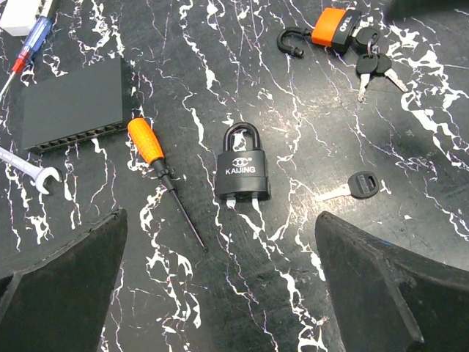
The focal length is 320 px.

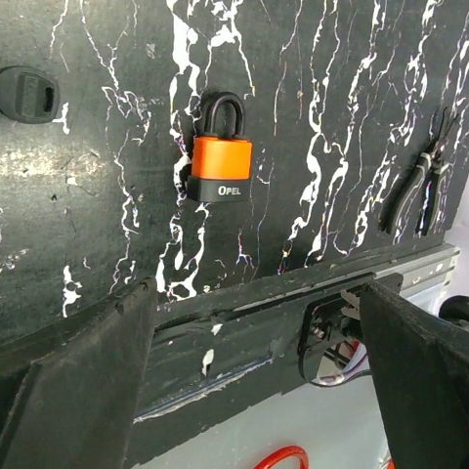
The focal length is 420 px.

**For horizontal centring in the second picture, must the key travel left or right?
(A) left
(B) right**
(B)

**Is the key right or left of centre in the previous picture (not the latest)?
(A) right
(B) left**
(A)

